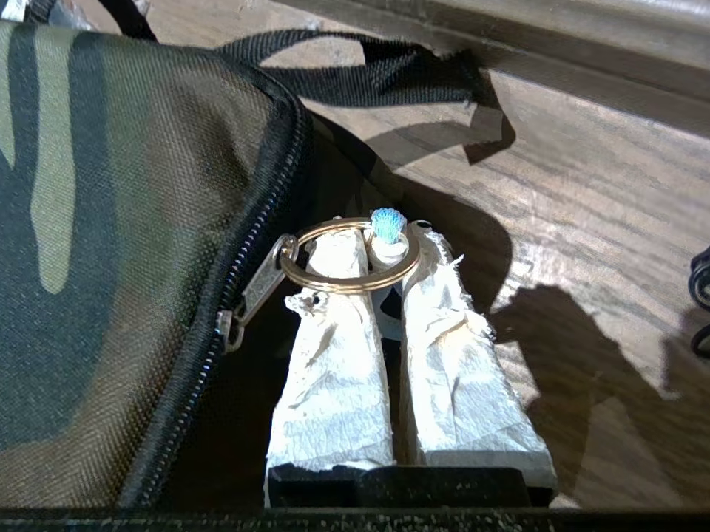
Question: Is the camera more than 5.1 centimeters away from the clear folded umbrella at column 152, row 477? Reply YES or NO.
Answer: Not found

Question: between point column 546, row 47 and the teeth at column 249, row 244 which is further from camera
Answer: point column 546, row 47

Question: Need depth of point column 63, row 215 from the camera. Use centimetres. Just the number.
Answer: 15.7

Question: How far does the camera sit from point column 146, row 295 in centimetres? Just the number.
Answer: 13.1

